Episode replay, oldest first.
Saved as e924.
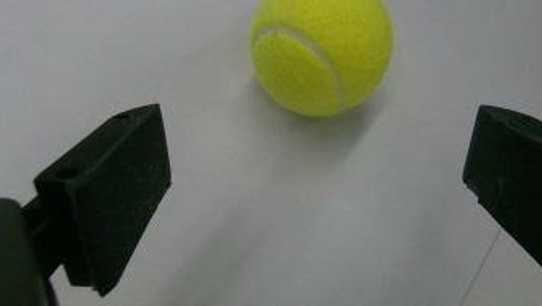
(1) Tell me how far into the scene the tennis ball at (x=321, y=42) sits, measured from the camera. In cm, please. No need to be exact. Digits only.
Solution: 14
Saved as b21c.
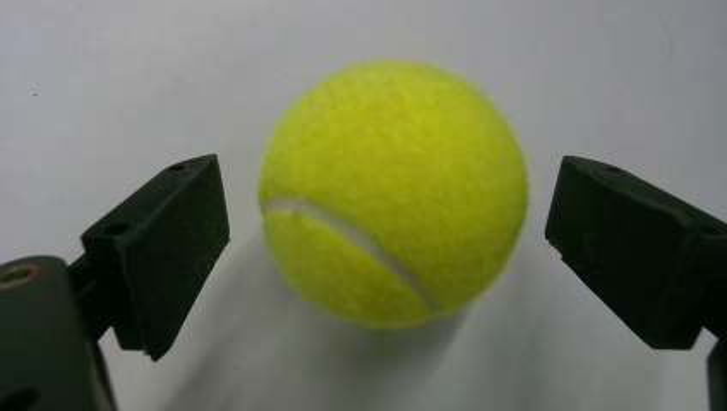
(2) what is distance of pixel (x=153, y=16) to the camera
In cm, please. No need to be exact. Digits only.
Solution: 16
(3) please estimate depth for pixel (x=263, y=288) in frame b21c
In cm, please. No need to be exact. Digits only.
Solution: 12
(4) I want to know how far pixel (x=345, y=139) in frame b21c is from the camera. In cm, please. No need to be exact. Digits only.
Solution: 7
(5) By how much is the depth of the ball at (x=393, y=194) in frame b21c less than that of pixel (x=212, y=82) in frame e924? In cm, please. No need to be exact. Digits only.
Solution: 12
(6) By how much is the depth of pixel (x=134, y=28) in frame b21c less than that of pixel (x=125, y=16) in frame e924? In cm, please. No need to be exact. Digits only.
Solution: 6
